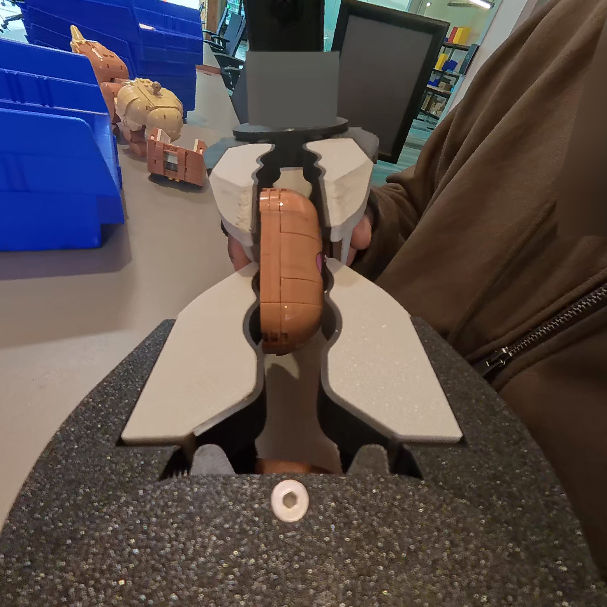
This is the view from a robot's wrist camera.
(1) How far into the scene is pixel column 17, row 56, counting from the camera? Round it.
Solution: About 11 inches from the camera.
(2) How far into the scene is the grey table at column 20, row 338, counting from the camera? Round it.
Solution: About 7 inches from the camera.
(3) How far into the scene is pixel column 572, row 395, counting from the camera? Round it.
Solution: About 7 inches from the camera.
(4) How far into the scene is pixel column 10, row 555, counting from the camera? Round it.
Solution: About 2 inches from the camera.
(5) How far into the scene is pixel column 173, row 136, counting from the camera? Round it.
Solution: About 15 inches from the camera.
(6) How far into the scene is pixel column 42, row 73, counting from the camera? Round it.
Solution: About 12 inches from the camera.
